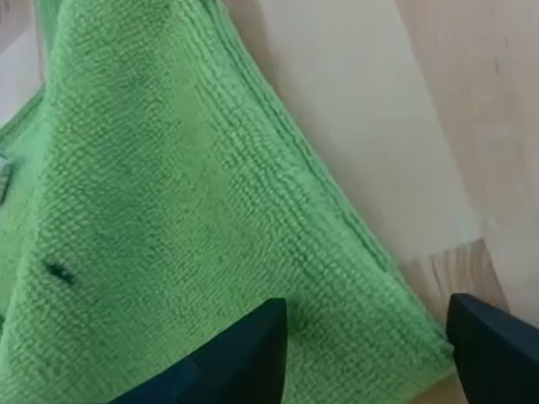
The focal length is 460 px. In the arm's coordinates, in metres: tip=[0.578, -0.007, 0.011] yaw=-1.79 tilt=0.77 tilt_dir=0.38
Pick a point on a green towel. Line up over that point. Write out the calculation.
Green towel: at (174, 218)
Going straight down, the gripper lands at: (366, 316)
Error right in the picture ≈ -0.058 m
Error up in the picture ≈ 0.031 m
Picture right, in the arm's axes = (cos(yaw), sin(yaw)) = (cos(-1.79), sin(-1.79)) = (-0.217, -0.976)
Picture up, in the arm's axes = (-sin(yaw), cos(yaw)) = (0.976, -0.217)
Move = error right × picture right + error up × picture up = -0.058 × (-0.217, -0.976) + 0.031 × (0.976, -0.217) = (0.043, 0.050) m
New position = tip + move = (0.578, -0.007) + (0.043, 0.050) = (0.621, 0.043) m
Distance to move = √(0.043² + 0.050²) = 0.066 m
Lined up to begin with (within 0.02 m)? 0.066 ≥ 0.02, so no
